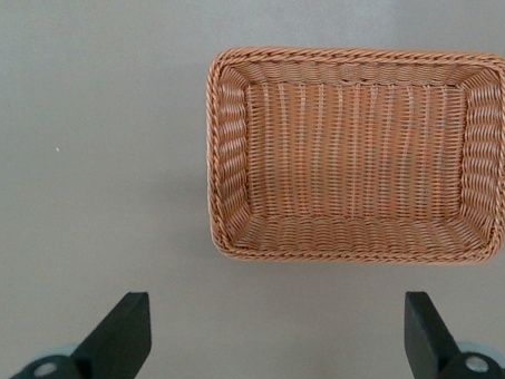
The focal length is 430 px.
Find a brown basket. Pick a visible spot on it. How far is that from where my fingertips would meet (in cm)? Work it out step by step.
Where the fingertips would meet: pixel (278, 301), depth: about 16.4 cm
Brown basket: pixel (360, 155), depth: about 54.3 cm
Ahead = object depth - fingertip depth = 54.3 - 16.4 = 37.9 cm
Right of the fingertips: about 7.9 cm
Down from the fingertips: about -4.1 cm
Total distance = sqrt(ahead^2 + right^2 + down^2) = sqrt(37.9^2 + 7.9^2 + (-4.1)^2) = 38.9 cm
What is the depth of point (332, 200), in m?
0.551
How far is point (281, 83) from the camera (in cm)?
52.9
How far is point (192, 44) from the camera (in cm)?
52.9
